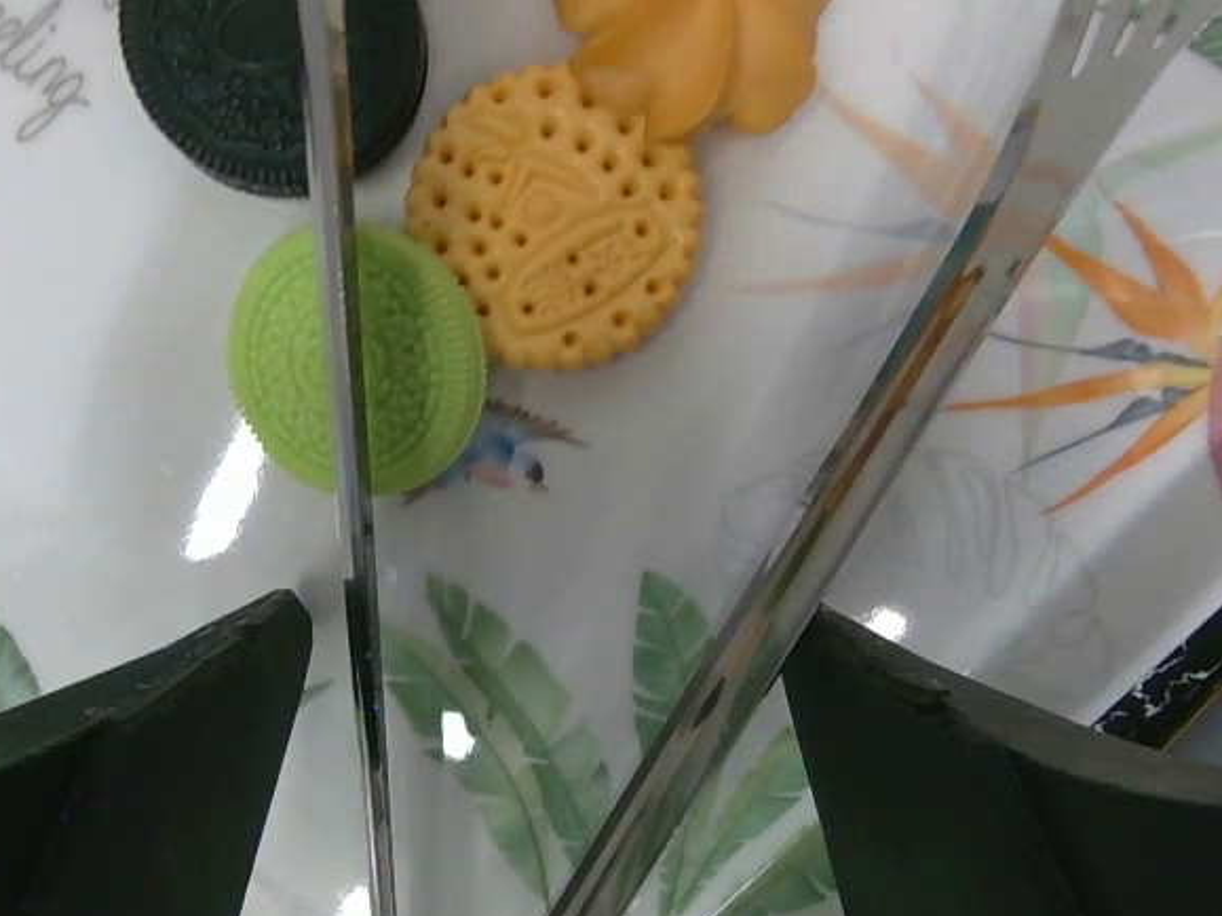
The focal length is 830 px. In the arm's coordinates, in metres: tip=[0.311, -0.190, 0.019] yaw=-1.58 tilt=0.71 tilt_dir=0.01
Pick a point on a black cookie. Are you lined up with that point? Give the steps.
Black cookie: at (214, 62)
Going straight down, the gripper lands at: (541, 613)
Offset right in the picture ≈ -0.051 m
Offset up in the picture ≈ 0.091 m
Picture right, in the arm's axes = (cos(yaw), sin(yaw)) = (cos(-1.58), sin(-1.58)) = (-0.009, -1.000)
Picture up, in the arm's axes = (-sin(yaw), cos(yaw)) = (1.000, -0.009)
Move = offset right · picture right + offset up · picture up = -0.051 · (-0.009, -1.000) + 0.091 · (1.000, -0.009) = (0.091, 0.050) m
Goal = tip + move = (0.311, -0.190) + (0.091, 0.050) = (0.402, -0.140) m
Distance to move = √(0.091² + 0.050²) = 0.104 m
Lined up (within 0.02 m)? 0.104 ≥ 0.02, so no
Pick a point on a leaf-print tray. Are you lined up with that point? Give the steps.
Leaf-print tray: at (81, 505)
Going straight down, the gripper lands at: (541, 613)
Offset right in the picture ≈ -0.085 m
Offset up in the picture ≈ 0.019 m
Picture right, in the arm's axes = (cos(yaw), sin(yaw)) = (cos(-1.58), sin(-1.58)) = (-0.009, -1.000)
Picture up, in the arm's axes = (-sin(yaw), cos(yaw)) = (1.000, -0.009)
Move = offset right · picture right + offset up · picture up = -0.085 · (-0.009, -1.000) + 0.019 · (1.000, -0.009) = (0.020, 0.085) m
Goal = tip + move = (0.311, -0.190) + (0.020, 0.085) = (0.331, -0.105) m
Distance to move = √(0.020² + 0.085²) = 0.087 m
Lined up (within 0.02 m)? 0.087 ≥ 0.02, so no
